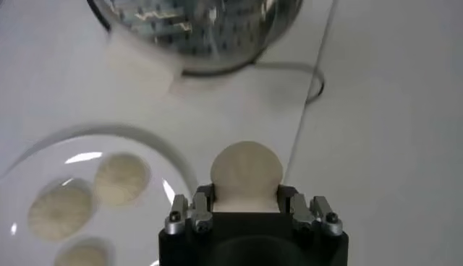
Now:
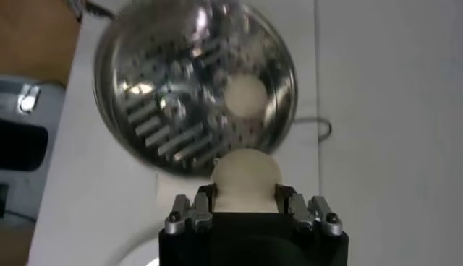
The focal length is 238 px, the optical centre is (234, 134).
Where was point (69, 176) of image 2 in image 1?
[34, 36]
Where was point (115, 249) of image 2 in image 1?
[52, 131]
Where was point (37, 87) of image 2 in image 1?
out of view
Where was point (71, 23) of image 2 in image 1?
out of view
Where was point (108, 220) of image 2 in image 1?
[57, 99]
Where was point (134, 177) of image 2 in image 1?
[103, 71]
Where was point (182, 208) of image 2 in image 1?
on the gripper
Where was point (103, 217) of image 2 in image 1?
[53, 94]
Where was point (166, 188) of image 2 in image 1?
[132, 97]
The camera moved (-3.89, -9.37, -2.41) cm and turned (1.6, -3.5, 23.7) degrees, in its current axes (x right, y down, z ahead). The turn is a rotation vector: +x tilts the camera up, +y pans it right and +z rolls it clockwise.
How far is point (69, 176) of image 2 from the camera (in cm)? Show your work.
Match in image 1: (34, 36)
Lens distortion: small
With the camera's turn undone = (34, 36) rotated by (-1.6, 3.5, -23.7) degrees = (39, 129)
Shift in y = 129 - 176 = -47 px
Pixels from centre = 129 - 134 = -5 px
Depth = (focal length × move down - pixels from centre × move ahead) / shift = (238 × (-9.37) - (-5) × (-2.41)) / (-47) = (-2230.06 - 12.05) / (-47) = -2242.11 / (-47) = 47.7 cm
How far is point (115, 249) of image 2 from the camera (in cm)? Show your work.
Match in image 1: (52, 131)
Lens distortion: small
With the camera's turn undone = (52, 131) rotated by (-1.6, 3.5, -23.7) degrees = (88, 205)
Shift in y = 205 - 249 = -44 px
Pixels from centre = 205 - 134 = 71 px
Depth = (focal length × move down - pixels from centre × move ahead) / shift = (238 × (-9.37) - 71 × (-2.41)) / (-44) = (-2230.06 - (-171.11)) / (-44) = -2058.95 / (-44) = 46.8 cm
